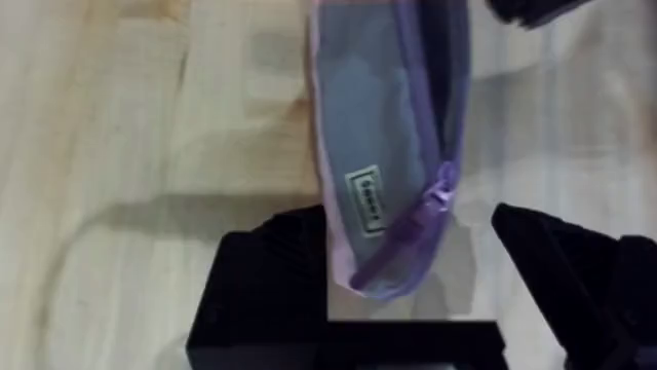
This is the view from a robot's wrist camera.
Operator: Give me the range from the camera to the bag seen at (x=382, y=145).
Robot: 196 millimeters
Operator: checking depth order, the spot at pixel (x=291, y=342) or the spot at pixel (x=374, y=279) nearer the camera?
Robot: the spot at pixel (x=291, y=342)
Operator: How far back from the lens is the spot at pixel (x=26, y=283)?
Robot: 223 millimeters
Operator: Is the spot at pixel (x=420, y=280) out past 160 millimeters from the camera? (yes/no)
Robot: yes
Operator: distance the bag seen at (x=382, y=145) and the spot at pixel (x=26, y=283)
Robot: 225 millimeters
